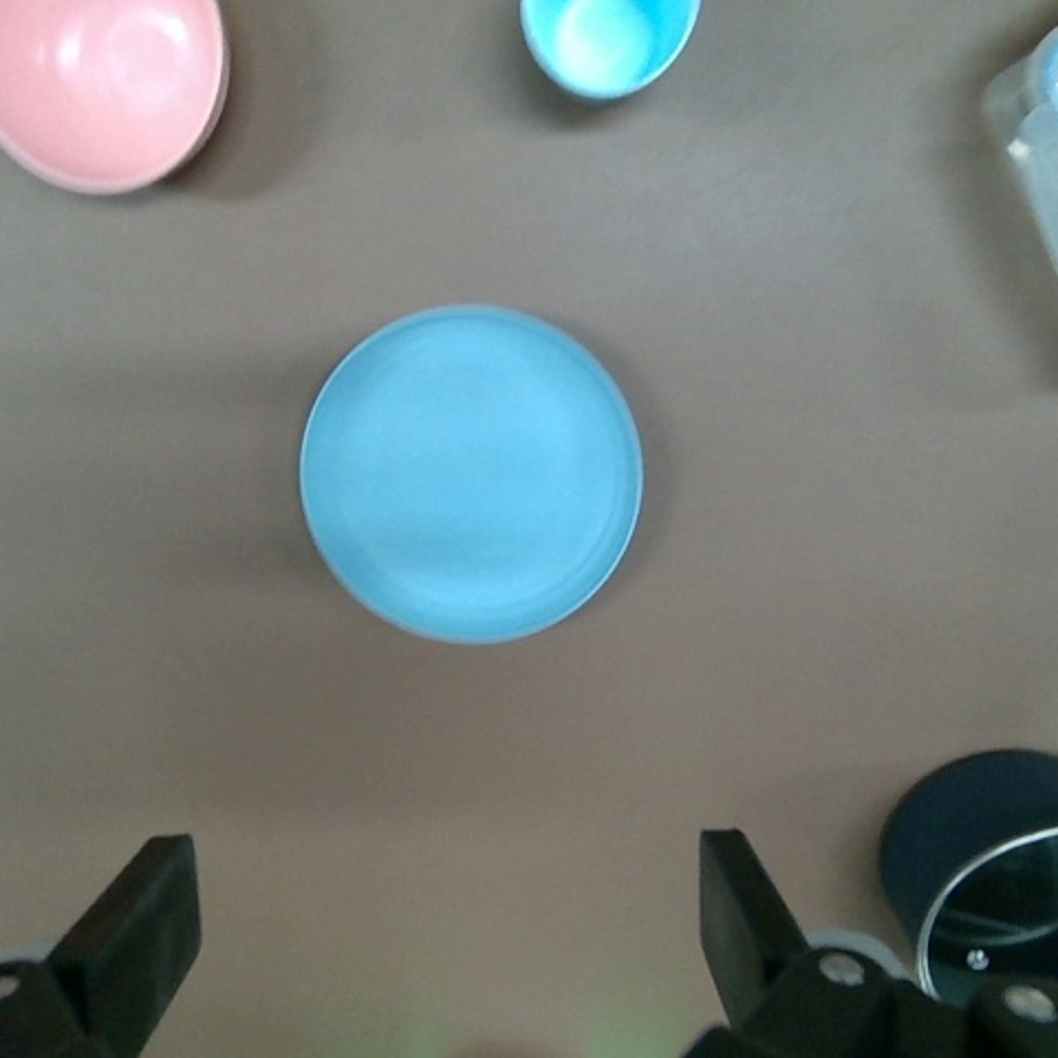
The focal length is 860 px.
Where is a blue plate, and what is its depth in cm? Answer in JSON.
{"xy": [474, 472], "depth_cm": 51.6}
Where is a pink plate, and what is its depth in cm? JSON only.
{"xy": [98, 93], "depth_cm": 45.6}
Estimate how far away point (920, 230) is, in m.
0.46
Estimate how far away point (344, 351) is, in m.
0.50
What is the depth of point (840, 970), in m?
0.10
